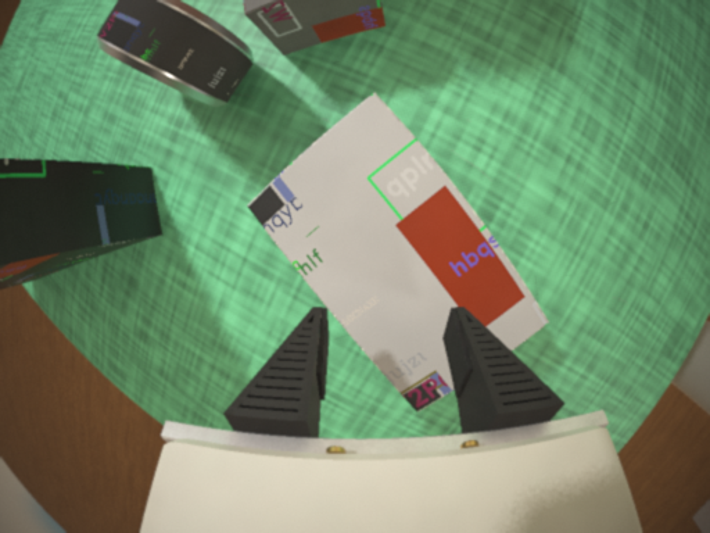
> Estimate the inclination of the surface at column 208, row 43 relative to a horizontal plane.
approx. 64°
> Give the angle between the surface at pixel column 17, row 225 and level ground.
approx. 90°
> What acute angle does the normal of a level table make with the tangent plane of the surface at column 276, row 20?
approx. 0°
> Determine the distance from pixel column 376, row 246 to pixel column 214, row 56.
approx. 11.0 cm
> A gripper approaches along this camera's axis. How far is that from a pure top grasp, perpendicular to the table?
approx. 14°
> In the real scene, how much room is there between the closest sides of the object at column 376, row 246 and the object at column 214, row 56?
approx. 5.2 cm
